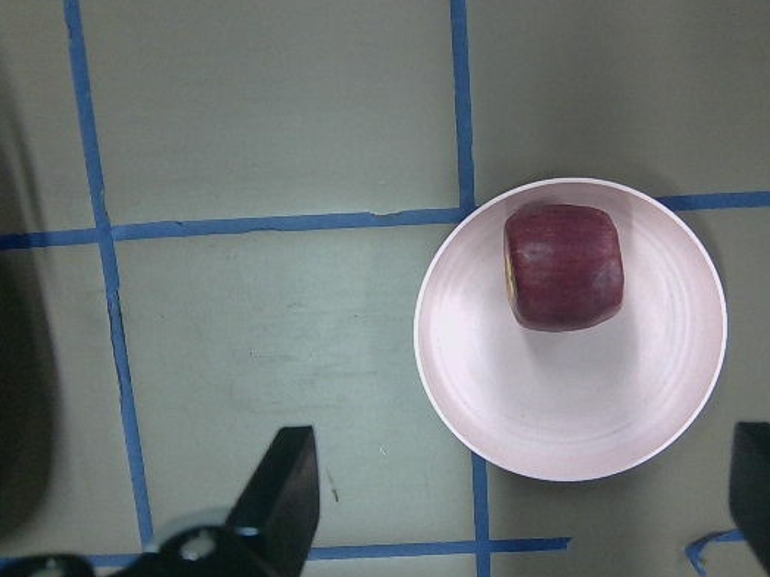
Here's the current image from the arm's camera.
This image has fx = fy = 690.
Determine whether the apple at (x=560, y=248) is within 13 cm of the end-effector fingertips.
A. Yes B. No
B
